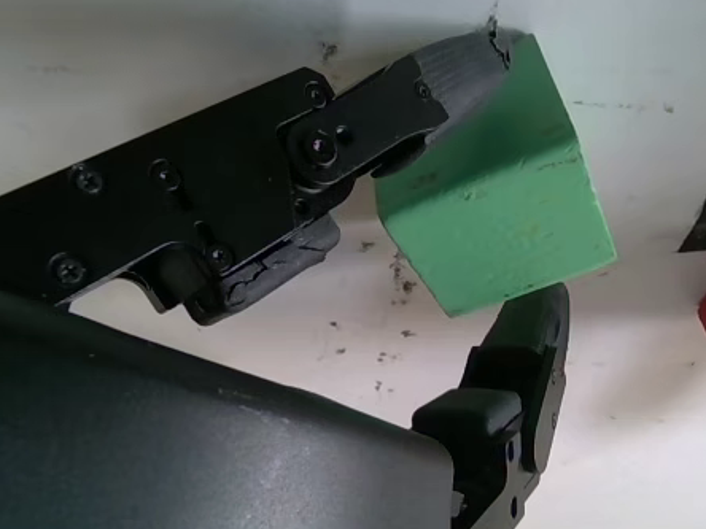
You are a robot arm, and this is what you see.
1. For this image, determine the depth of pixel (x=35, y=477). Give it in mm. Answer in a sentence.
Relative to the camera, pixel (x=35, y=477) sits at a depth of 52 millimeters.
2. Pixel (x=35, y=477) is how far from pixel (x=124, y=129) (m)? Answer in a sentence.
Measured in 3D, the distance from pixel (x=124, y=129) to pixel (x=35, y=477) is 0.153 meters.
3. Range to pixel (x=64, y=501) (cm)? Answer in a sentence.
Pixel (x=64, y=501) is at a depth of 5.4 centimeters.
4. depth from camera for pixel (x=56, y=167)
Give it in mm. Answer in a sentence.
The range from the camera to pixel (x=56, y=167) is 199 millimeters.
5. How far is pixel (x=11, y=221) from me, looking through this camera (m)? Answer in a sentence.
The distance from the camera to pixel (x=11, y=221) is 0.077 meters.
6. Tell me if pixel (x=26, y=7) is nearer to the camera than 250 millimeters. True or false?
True.
